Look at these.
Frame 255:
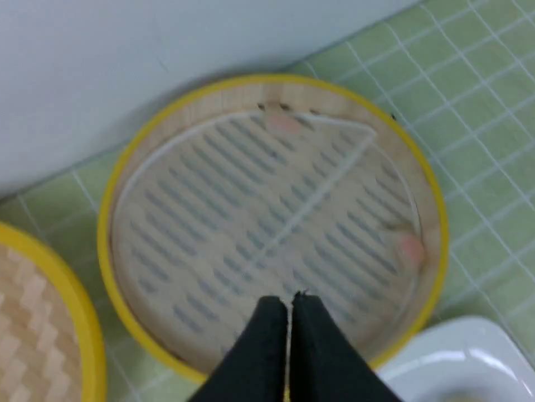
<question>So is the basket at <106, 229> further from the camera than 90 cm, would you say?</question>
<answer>no</answer>
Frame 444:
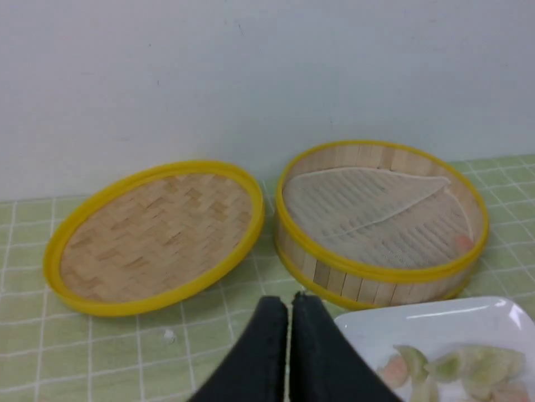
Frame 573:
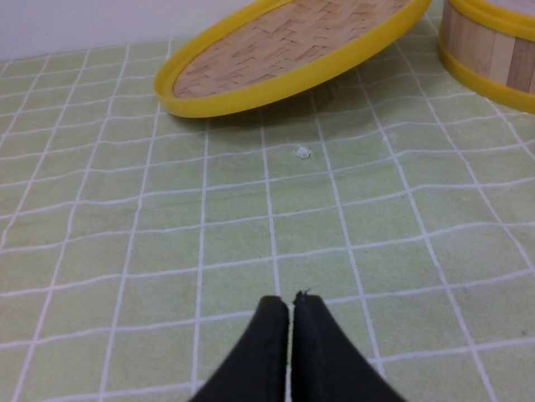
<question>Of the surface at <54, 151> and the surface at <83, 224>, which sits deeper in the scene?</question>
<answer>It would be the surface at <54, 151>.</answer>
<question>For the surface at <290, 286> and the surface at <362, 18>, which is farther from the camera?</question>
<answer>The surface at <362, 18> is the farther one.</answer>
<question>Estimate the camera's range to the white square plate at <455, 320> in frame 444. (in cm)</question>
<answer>Depth: 54.2 cm.</answer>
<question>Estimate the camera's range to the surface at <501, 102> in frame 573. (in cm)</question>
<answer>Roughly 40.6 cm from the viewpoint.</answer>
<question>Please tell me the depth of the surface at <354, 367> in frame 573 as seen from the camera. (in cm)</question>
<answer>The camera is 8.3 cm from the surface at <354, 367> in frame 573.</answer>
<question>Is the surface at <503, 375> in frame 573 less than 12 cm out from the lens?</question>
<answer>no</answer>
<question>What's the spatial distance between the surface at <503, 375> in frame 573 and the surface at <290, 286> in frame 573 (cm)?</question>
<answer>12.1 cm or so.</answer>
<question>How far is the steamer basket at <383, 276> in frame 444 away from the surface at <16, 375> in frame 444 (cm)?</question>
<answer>About 37.3 cm.</answer>
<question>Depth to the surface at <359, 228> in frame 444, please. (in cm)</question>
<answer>62.3 cm from the camera.</answer>
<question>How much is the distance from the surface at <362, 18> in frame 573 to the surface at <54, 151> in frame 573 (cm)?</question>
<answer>Close to 29.8 cm.</answer>
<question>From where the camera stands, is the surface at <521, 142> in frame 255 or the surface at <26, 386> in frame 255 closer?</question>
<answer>The nearer one is the surface at <26, 386> in frame 255.</answer>
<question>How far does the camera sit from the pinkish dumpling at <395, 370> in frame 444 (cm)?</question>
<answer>The camera is 49.6 cm from the pinkish dumpling at <395, 370> in frame 444.</answer>
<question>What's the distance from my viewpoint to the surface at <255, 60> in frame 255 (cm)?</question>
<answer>42.3 cm.</answer>
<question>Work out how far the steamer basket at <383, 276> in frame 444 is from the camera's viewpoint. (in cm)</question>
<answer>It's about 51.9 cm away.</answer>
